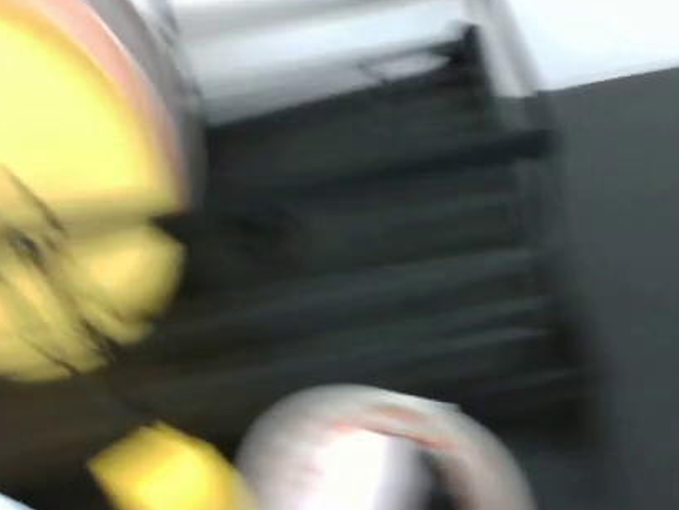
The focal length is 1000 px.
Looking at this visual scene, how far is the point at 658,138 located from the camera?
58.8 centimetres

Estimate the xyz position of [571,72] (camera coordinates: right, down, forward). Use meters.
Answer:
(0.156, -0.123, 0.681)

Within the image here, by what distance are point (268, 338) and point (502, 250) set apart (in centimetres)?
13.1

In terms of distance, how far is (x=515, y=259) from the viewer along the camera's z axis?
0.517m

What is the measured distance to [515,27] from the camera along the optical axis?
26.06 inches

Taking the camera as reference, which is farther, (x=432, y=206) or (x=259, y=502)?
(x=432, y=206)

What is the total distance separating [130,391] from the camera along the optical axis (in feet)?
1.638

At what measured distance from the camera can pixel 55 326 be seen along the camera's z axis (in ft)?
1.701

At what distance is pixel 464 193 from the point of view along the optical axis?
572mm

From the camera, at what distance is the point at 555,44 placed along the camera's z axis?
26.38 inches

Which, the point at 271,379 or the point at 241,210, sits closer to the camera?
the point at 241,210

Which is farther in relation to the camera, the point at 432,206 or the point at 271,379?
the point at 432,206

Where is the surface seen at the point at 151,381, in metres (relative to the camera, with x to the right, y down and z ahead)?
(-0.093, 0.063, 0.502)

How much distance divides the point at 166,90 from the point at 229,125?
0.618ft

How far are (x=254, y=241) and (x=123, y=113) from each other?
0.126 meters

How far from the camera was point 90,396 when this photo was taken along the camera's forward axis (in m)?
0.505

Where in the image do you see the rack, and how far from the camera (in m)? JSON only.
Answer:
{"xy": [344, 215], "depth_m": 0.579}

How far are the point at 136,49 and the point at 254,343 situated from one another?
152 millimetres
